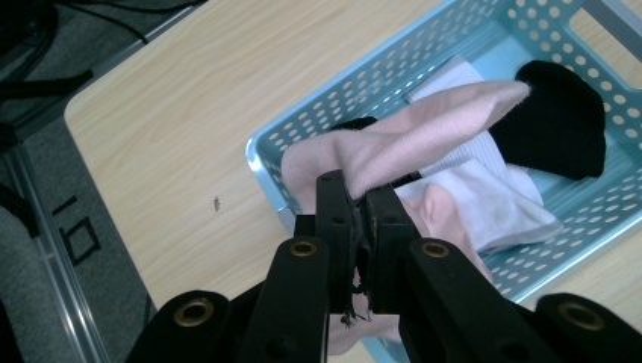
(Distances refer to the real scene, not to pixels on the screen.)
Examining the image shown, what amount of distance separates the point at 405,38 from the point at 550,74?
0.488ft

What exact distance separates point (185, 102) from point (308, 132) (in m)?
0.163

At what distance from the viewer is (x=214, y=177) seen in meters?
0.356

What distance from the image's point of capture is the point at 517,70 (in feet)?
1.068

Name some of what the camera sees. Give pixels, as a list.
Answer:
- pale pink fabric sock (409, 142)

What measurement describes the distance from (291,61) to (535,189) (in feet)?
0.902

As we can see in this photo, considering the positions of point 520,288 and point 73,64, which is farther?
point 73,64

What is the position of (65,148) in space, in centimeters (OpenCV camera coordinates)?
(-88.2, -11.4, 112.5)

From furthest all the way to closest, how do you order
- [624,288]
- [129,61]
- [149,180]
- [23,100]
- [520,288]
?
[23,100]
[129,61]
[149,180]
[624,288]
[520,288]

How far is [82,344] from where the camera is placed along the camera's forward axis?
100.1 cm

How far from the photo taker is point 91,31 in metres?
1.224

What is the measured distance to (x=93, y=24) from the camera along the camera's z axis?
122.7cm

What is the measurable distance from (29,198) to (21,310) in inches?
14.32

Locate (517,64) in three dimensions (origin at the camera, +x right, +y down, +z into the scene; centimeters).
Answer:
(19.6, -11.8, 32.7)

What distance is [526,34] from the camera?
1.036ft

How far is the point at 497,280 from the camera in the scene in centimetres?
25.9

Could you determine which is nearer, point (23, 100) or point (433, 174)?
point (433, 174)

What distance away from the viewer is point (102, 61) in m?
1.196
